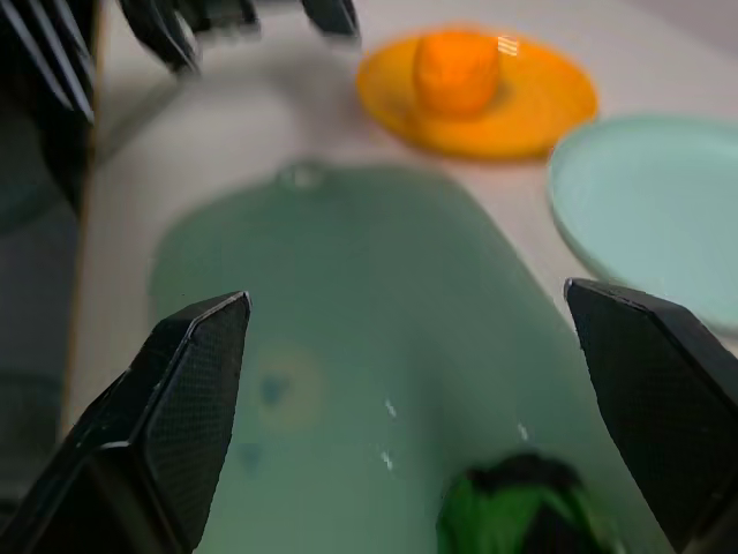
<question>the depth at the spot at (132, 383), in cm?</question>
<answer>Around 6.4 centimetres.</answer>
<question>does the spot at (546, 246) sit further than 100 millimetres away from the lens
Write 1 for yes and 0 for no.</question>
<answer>1</answer>
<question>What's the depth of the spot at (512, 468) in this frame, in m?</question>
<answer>The spot at (512, 468) sits about 0.168 metres away.</answer>
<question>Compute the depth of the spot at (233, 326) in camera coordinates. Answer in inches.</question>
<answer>The spot at (233, 326) sits about 3.6 inches away.</answer>
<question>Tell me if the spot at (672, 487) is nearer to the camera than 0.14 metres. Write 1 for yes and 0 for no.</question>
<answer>1</answer>
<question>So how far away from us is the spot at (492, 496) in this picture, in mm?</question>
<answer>158 millimetres, roughly.</answer>
